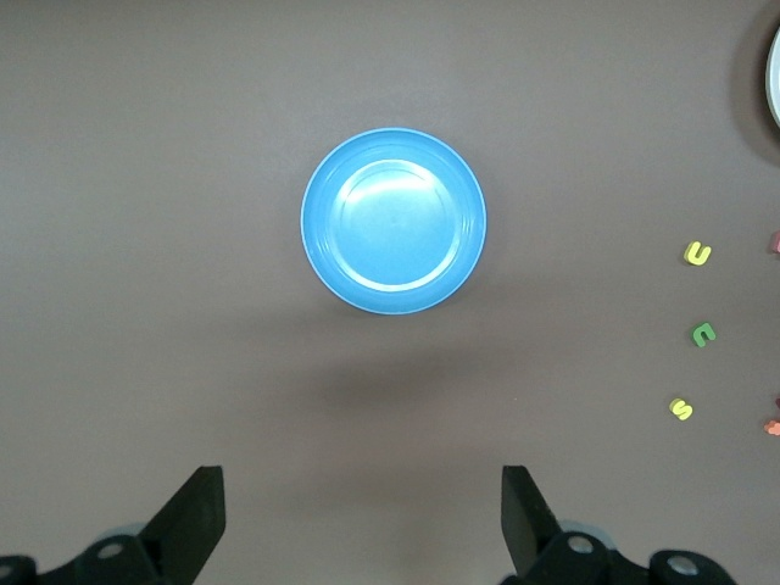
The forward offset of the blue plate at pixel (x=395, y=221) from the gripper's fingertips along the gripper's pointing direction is 0.368 metres.
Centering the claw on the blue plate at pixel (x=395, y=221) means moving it 0.012 metres to the right and 0.115 metres up.
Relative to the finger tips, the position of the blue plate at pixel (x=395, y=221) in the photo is higher.
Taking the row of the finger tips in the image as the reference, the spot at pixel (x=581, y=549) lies below it.
